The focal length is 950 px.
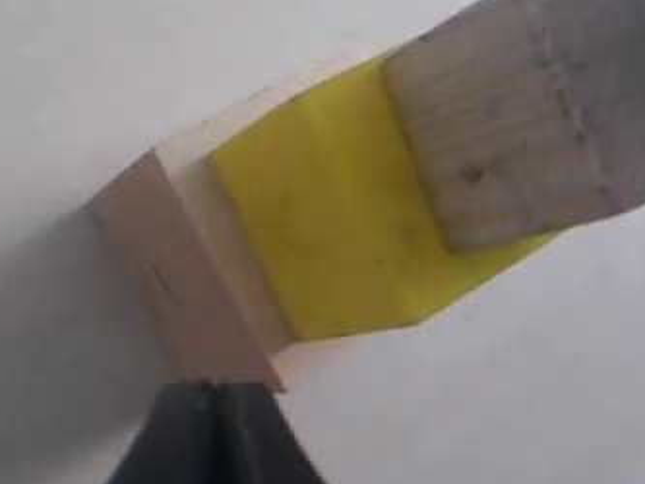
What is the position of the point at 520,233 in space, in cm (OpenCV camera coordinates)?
(4.0, -0.2, 20.1)

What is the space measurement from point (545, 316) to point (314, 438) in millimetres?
115

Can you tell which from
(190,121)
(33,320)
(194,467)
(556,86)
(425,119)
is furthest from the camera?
(190,121)

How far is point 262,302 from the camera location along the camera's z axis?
0.870 feet

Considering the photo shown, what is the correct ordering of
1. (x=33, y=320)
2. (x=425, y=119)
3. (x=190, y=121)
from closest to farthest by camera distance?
(x=425, y=119) < (x=33, y=320) < (x=190, y=121)

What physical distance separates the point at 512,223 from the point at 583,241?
23.1 cm

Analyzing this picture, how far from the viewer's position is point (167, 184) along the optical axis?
0.858 feet

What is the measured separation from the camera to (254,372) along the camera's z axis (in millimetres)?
279

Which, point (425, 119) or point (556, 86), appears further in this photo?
point (425, 119)

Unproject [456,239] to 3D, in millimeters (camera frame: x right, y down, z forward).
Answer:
(30, -1, 219)

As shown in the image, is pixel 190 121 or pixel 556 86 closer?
pixel 556 86

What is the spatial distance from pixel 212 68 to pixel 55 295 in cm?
10.5

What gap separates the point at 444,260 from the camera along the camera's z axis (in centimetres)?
22.2

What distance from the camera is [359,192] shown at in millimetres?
217

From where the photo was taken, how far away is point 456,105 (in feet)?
0.665

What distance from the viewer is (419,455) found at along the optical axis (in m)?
0.371

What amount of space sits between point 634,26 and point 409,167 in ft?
0.183

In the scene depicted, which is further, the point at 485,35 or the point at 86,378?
the point at 86,378

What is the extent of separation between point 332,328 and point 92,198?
12.2 centimetres

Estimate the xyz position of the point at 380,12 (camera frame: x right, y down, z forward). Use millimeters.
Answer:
(24, -94, 393)

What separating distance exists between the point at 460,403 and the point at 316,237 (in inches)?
6.69

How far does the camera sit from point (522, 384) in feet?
1.300

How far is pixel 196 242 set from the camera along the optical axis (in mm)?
266
